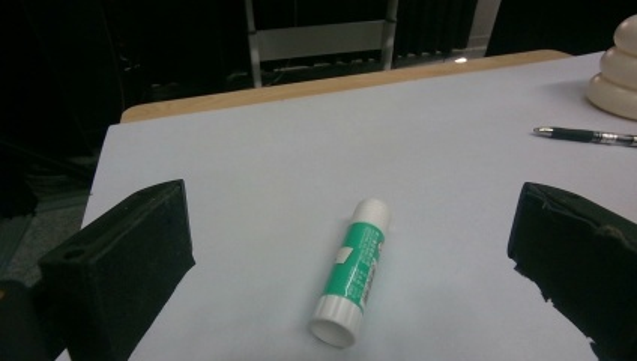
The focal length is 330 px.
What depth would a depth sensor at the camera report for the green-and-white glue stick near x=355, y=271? 0.183 m
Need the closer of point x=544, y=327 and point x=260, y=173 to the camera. point x=544, y=327
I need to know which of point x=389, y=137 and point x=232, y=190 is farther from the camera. point x=389, y=137
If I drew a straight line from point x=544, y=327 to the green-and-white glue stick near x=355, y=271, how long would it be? 0.112 m
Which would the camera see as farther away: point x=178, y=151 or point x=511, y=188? point x=178, y=151
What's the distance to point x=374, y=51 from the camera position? 2.074 m
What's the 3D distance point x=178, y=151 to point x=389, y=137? 0.218 m
